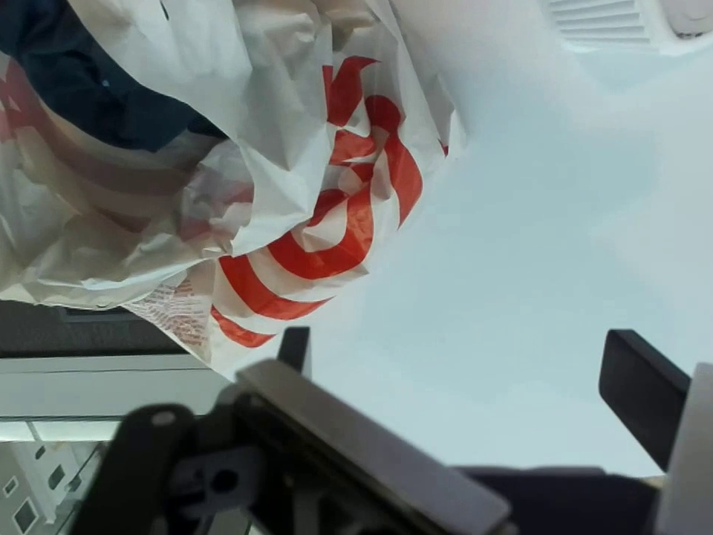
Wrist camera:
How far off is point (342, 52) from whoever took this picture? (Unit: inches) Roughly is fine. about 12 in
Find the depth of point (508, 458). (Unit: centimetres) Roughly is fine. about 57 cm
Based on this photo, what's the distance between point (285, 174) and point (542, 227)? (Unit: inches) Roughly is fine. about 9 in
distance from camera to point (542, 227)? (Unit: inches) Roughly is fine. about 18 in
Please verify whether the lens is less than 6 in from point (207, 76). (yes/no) no
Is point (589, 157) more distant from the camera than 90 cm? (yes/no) no
